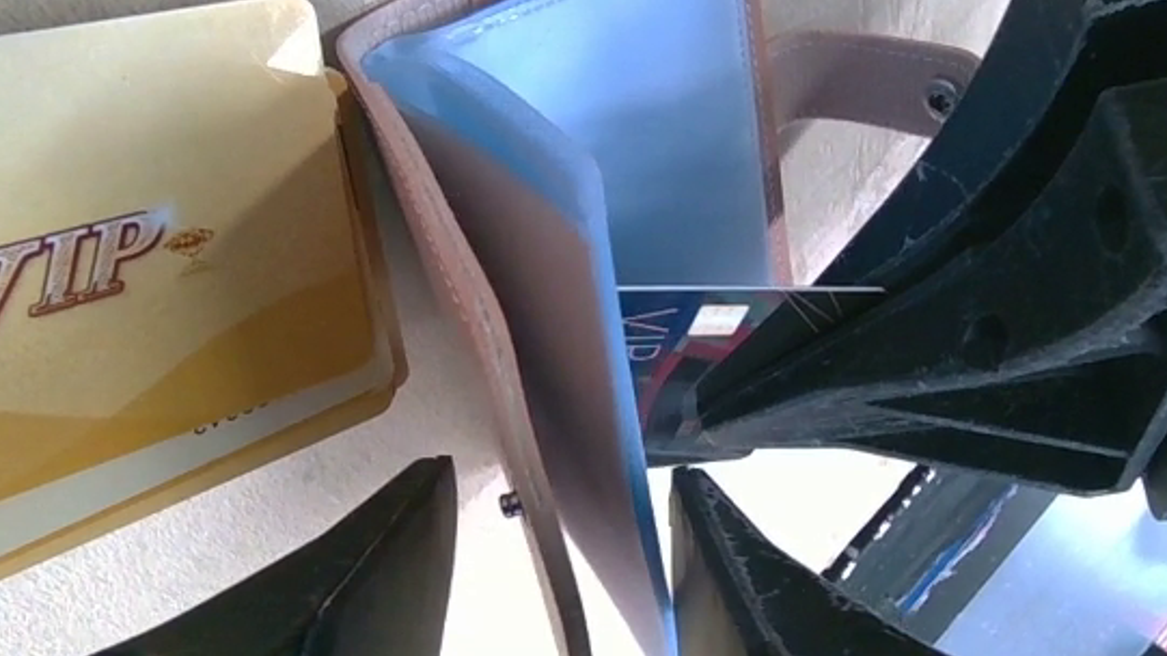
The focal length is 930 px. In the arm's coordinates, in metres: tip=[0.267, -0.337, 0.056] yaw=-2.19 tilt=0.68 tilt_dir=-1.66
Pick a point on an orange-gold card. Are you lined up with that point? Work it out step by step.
Orange-gold card: pixel (33, 292)
Where the gripper would land if lowered vertically: (559, 479)
Offset right in the image ≈ -0.061 m
Offset up in the image ≈ 0.046 m
Image right, in the arm's axes = (cos(yaw), sin(yaw)) = (cos(-2.19), sin(-2.19)) = (-0.580, -0.814)
Image up, in the arm's axes = (-sin(yaw), cos(yaw)) = (0.814, -0.580)
Move = offset right · image right + offset up · image up = -0.061 · (-0.580, -0.814) + 0.046 · (0.814, -0.580) = (0.073, 0.023) m
Target = tip + move = (0.267, -0.337) + (0.073, 0.023) = (0.340, -0.314) m
Distance to move = √(0.073² + 0.023²) = 0.077 m
Lined up (within 0.02 m)? 0.077 ≥ 0.02, so no
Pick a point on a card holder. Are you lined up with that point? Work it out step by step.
Card holder: pixel (546, 223)
Where the gripper would land if lowered vertically: (559, 479)
Offset right in the image ≈ -0.010 m
Offset up in the image ≈ 0.052 m
Image right, in the arm's axes = (cos(yaw), sin(yaw)) = (cos(-2.19), sin(-2.19)) = (-0.580, -0.814)
Image up, in the arm's axes = (-sin(yaw), cos(yaw)) = (0.814, -0.580)
Move = offset right · image right + offset up · image up = -0.010 · (-0.580, -0.814) + 0.052 · (0.814, -0.580) = (0.048, -0.022) m
Target = tip + move = (0.267, -0.337) + (0.048, -0.022) = (0.315, -0.359) m
Distance to move = √(0.048² + (-0.022)²) = 0.053 m
Lined up (within 0.02 m)? 0.053 ≥ 0.02, so no
